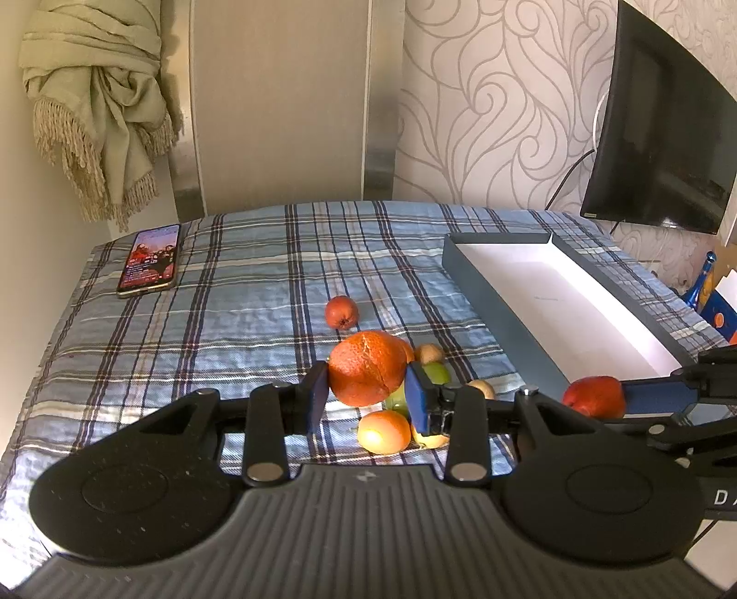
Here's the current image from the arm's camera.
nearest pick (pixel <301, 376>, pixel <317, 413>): Pixel <317, 413>
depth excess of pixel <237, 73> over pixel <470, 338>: 0.127m
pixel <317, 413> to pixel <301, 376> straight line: 0.158m
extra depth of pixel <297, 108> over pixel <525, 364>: 0.234m
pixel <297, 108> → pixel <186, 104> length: 0.185m
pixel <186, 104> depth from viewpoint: 0.437m
